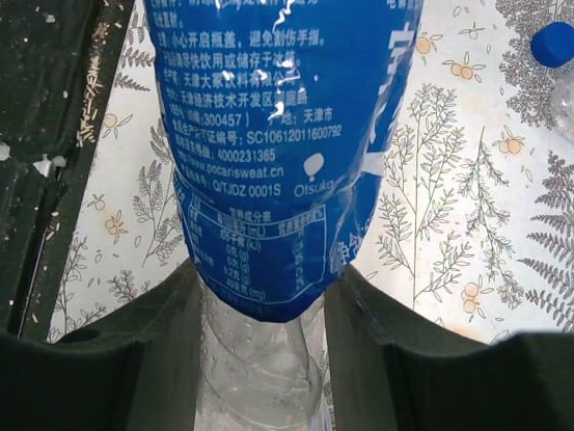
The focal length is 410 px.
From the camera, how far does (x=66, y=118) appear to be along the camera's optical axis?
24.4 cm

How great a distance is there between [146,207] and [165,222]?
1.4 cm

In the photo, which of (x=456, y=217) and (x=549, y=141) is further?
(x=549, y=141)

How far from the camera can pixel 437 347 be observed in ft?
0.22

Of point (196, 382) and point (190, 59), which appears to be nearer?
point (190, 59)

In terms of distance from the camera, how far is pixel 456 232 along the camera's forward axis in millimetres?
267

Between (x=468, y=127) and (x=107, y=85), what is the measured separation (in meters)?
0.24

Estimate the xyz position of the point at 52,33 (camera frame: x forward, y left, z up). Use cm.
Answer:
(24.8, 14.9, 11.5)

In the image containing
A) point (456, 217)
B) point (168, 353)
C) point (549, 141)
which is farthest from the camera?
point (549, 141)

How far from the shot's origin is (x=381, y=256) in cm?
25.6

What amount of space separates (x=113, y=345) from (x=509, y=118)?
30.2 centimetres

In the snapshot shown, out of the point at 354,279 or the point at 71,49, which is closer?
the point at 354,279

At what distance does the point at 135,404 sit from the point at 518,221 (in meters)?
0.28

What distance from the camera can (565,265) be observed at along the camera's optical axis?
27.7 cm

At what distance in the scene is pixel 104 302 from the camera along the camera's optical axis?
22.4cm

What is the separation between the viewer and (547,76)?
11.80 inches

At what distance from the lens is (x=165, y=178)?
0.24 metres

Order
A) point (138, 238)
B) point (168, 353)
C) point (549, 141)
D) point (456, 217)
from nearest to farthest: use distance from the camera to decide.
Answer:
1. point (168, 353)
2. point (138, 238)
3. point (456, 217)
4. point (549, 141)

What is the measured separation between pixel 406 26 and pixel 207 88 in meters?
0.04

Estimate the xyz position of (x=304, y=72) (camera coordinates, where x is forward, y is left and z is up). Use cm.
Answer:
(6.3, -0.3, 2.2)

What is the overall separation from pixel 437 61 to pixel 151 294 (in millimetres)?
264

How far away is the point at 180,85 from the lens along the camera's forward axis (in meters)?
0.07

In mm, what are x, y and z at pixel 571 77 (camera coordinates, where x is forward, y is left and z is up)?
(303, -209, 102)
